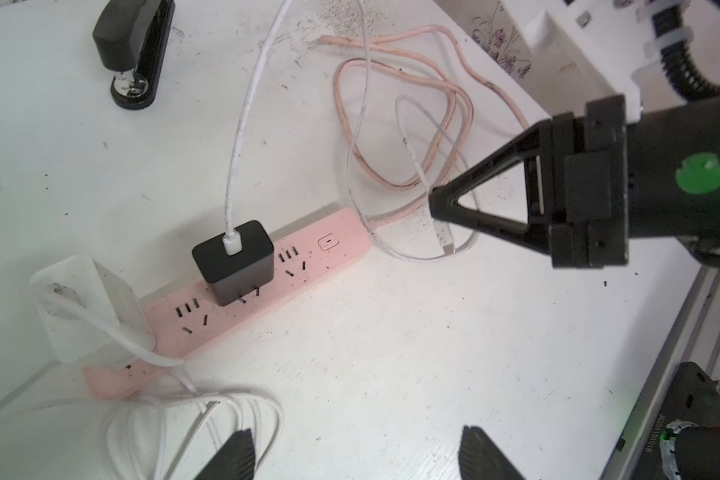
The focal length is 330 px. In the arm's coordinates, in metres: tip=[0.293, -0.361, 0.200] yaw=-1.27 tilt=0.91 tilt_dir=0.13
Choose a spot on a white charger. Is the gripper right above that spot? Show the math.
White charger: pixel (85, 304)
Spot straight below the gripper: (309, 427)
Error right in the picture ≈ -0.134 m
Error up in the picture ≈ 0.061 m
Picture right, in the arm's axes = (cos(yaw), sin(yaw)) = (cos(-1.27), sin(-1.27)) = (0.296, -0.955)
Picture up, in the arm's axes = (-sin(yaw), cos(yaw)) = (0.955, 0.296)
Move = error right · picture right + error up · picture up = -0.134 · (0.296, -0.955) + 0.061 · (0.955, 0.296) = (0.019, 0.146) m
New position = tip + move = (0.293, -0.361) + (0.019, 0.146) = (0.312, -0.215) m
Length of the move = √(0.019² + 0.146²) = 0.147 m
Lined up (within 0.02 m)? 0.147 ≥ 0.02, so no
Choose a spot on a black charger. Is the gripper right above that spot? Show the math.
Black charger: pixel (233, 263)
Spot straight below the gripper: (309, 427)
Error right in the picture ≈ -0.060 m
Error up in the picture ≈ 0.093 m
Picture right, in the arm's axes = (cos(yaw), sin(yaw)) = (cos(-1.27), sin(-1.27)) = (0.296, -0.955)
Picture up, in the arm's axes = (-sin(yaw), cos(yaw)) = (0.955, 0.296)
Move = error right · picture right + error up · picture up = -0.060 · (0.296, -0.955) + 0.093 · (0.955, 0.296) = (0.071, 0.085) m
New position = tip + move = (0.293, -0.361) + (0.071, 0.085) = (0.364, -0.276) m
Length of the move = √(0.071² + 0.085²) = 0.111 m
Lined up (within 0.02 m)? 0.111 ≥ 0.02, so no
